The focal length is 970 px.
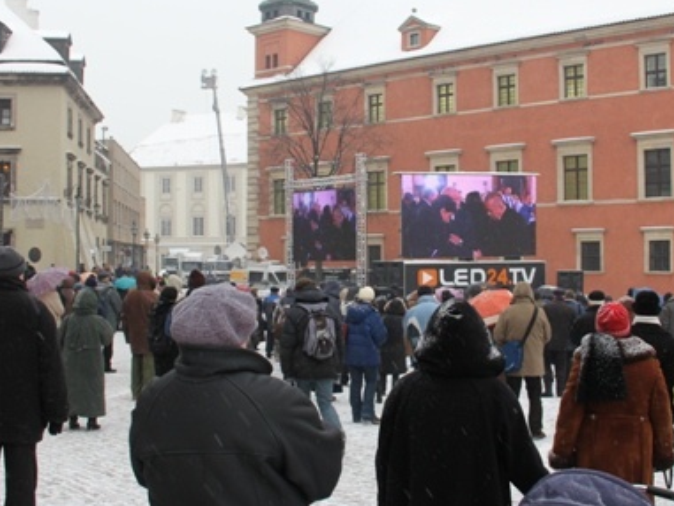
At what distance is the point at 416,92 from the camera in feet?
147

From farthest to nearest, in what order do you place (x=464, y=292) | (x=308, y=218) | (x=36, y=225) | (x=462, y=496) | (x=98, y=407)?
(x=36, y=225), (x=308, y=218), (x=464, y=292), (x=98, y=407), (x=462, y=496)

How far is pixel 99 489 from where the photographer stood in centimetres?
871

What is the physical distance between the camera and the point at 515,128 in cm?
4141

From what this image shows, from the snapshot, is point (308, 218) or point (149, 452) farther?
point (308, 218)

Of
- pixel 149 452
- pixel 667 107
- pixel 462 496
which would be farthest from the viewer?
pixel 667 107

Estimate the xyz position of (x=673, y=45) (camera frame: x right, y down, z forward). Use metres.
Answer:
(13.00, -8.04, 37.03)

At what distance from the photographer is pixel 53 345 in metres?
6.64

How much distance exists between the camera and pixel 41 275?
35.2 feet

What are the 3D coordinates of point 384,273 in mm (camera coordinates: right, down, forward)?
(1134, 481, 22915)

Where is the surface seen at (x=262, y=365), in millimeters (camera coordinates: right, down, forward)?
(-266, 403, 3485)

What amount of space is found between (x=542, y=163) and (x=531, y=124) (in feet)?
5.78

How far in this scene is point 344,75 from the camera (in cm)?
4750

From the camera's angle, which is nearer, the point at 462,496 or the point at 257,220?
the point at 462,496

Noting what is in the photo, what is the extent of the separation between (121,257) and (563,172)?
3800 centimetres

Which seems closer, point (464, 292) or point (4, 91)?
point (464, 292)

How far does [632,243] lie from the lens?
3802 cm

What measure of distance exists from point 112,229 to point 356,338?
55.3 m

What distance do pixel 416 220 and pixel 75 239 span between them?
25.2 metres

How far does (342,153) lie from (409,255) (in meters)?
20.0

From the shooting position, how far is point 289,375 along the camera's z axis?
11288mm

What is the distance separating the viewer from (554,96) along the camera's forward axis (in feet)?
132

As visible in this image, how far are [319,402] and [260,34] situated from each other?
43.9 metres
